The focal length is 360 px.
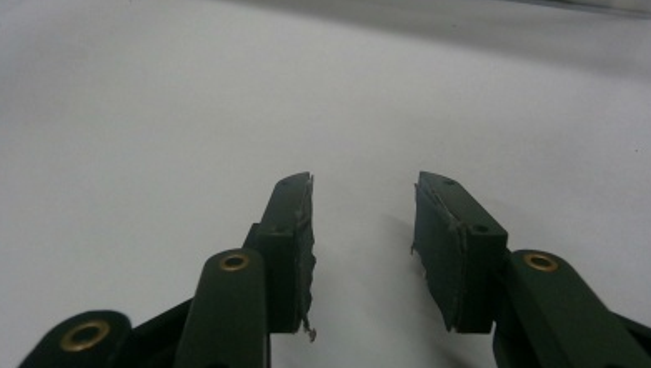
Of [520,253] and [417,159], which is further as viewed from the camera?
[417,159]

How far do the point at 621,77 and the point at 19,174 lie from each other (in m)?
0.291

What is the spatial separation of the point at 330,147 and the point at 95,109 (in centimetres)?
15.7

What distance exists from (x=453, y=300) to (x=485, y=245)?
1.4 cm

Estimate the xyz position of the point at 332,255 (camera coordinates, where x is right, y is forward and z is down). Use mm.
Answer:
(2, 126, 25)

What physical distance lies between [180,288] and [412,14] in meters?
0.174

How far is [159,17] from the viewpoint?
0.270 metres

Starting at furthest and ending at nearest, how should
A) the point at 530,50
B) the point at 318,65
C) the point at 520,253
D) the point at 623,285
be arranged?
1. the point at 318,65
2. the point at 530,50
3. the point at 623,285
4. the point at 520,253

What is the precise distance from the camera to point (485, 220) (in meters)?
0.072

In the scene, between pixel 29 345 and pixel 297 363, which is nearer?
pixel 297 363

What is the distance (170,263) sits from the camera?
0.463 feet

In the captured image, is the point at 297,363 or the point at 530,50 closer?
the point at 297,363

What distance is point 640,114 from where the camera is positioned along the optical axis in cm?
12.6

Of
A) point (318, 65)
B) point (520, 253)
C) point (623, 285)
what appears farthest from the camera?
point (318, 65)

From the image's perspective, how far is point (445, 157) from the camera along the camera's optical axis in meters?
0.136

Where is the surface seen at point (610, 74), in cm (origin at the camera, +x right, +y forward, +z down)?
(11.2, 13.9, -4.3)

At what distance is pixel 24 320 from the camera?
0.144 m

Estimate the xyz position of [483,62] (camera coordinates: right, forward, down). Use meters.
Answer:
(0.071, 0.159, -0.054)

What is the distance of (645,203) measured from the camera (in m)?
0.108

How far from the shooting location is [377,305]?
11.2 cm

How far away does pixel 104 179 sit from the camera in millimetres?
180

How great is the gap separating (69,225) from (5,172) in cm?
7.5

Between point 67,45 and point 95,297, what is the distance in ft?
0.763
